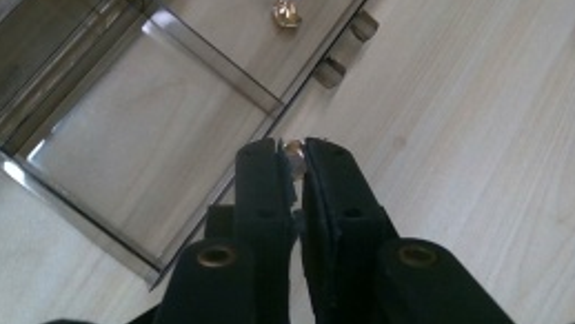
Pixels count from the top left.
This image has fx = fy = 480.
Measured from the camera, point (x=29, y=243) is 16 centimetres away.
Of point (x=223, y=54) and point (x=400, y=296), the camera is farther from point (x=223, y=54).
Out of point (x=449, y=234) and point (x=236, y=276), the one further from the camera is point (x=449, y=234).
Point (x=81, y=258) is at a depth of 17 centimetres.
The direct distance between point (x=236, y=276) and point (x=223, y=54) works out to 14 centimetres.
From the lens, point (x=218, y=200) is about 18 centimetres away.
